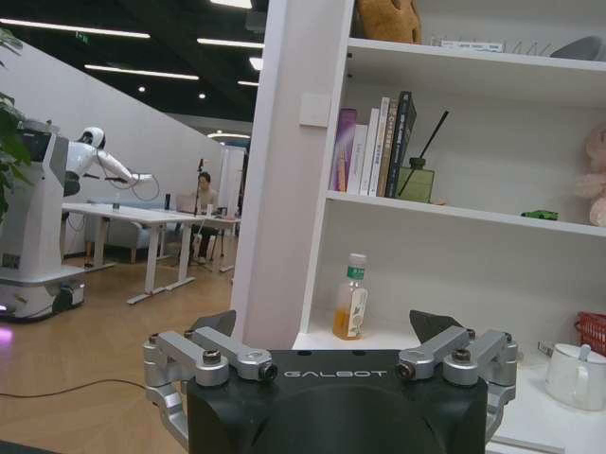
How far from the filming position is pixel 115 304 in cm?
306.1

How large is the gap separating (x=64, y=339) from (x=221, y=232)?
3.033 m

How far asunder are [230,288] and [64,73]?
2.801 meters

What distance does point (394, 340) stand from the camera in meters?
0.920

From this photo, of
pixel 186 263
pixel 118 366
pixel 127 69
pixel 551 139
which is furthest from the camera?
pixel 127 69

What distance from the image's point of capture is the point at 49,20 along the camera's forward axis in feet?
19.605

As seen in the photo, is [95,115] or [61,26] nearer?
[95,115]

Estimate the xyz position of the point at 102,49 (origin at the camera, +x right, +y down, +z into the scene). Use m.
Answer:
(-2.930, -2.659, 5.408)

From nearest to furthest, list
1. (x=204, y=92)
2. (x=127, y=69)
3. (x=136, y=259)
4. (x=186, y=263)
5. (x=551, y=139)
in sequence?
(x=551, y=139), (x=186, y=263), (x=136, y=259), (x=127, y=69), (x=204, y=92)

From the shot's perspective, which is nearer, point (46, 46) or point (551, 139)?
point (551, 139)

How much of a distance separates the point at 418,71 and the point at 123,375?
2.022 metres

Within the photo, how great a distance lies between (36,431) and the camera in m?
1.479

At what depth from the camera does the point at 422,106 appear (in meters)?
1.040

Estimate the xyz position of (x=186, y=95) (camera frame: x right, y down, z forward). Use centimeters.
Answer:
(-198.3, -230.8, 628.3)

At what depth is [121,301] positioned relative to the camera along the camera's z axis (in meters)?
3.134

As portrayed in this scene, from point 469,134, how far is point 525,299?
1.610 feet

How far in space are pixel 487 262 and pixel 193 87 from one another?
6113 millimetres

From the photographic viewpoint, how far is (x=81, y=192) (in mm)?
4094

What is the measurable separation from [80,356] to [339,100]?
2123 millimetres

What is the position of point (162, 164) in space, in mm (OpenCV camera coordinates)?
(-2110, -1008, 5571)

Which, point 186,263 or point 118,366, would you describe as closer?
point 118,366

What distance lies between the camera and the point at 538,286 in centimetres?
103.6

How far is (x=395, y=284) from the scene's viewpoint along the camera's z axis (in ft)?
3.550
